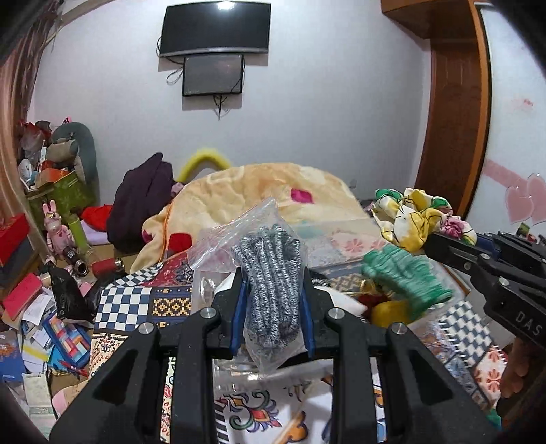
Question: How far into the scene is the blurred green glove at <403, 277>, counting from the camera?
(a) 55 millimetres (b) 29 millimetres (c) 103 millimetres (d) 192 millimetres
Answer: d

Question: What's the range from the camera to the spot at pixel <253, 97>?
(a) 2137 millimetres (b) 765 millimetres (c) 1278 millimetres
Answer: c

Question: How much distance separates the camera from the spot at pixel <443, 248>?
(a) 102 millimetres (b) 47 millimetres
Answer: a

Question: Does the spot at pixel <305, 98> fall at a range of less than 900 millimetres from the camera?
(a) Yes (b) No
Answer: b

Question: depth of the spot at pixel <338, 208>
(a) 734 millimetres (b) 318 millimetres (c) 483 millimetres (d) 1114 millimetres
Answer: a

